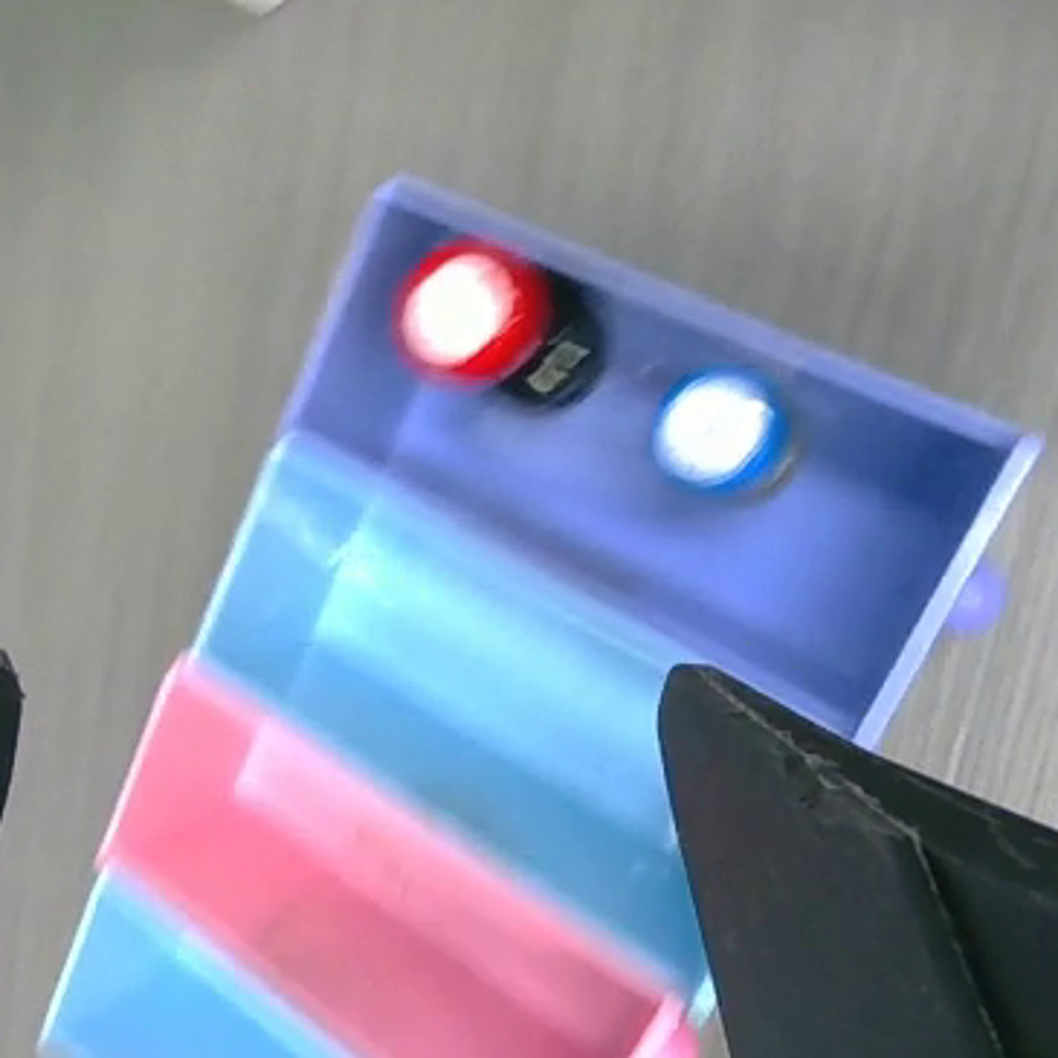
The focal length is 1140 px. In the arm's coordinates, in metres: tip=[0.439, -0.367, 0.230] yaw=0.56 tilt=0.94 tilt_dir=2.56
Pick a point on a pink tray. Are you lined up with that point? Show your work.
Pink tray: at (453, 986)
Going straight down, the gripper lands at: (702, 567)
Gap right in the image ≈ -0.073 m
Gap up in the image ≈ -0.136 m
Image right, in the arm's axes = (cos(yaw), sin(yaw)) = (cos(0.56), sin(0.56)) = (0.847, 0.531)
Image up, in the arm's axes = (-sin(yaw), cos(yaw)) = (-0.531, 0.847)
Move = gap right × image right + gap up × image up = -0.073 × (0.847, 0.531) + (-0.136) × (-0.531, 0.847) = (0.010, -0.154) m
Goal = tip + move = (0.439, -0.367) + (0.010, -0.154) = (0.449, -0.521) m
Distance to move = √(0.010² + (-0.154)²) = 0.154 m
Lined up (within 0.02 m)? 0.154 ≥ 0.02, so no
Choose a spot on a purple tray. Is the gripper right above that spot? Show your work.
Purple tray: at (821, 586)
Going straight down, the gripper lands at: (702, 567)
Gap right in the image ≈ 0.033 m
Gap up in the image ≈ -0.004 m
Image right, in the arm's axes = (cos(yaw), sin(yaw)) = (cos(0.56), sin(0.56)) = (0.847, 0.531)
Image up, in the arm's axes = (-sin(yaw), cos(yaw)) = (-0.531, 0.847)
Move = gap right × image right + gap up × image up = 0.033 × (0.847, 0.531) + (-0.004) × (-0.531, 0.847) = (0.030, 0.014) m
Goal = tip + move = (0.439, -0.367) + (0.030, 0.014) = (0.469, -0.353) m
Distance to move = √(0.030² + 0.014²) = 0.033 m
Lined up (within 0.02 m)? 0.033 ≥ 0.02, so no
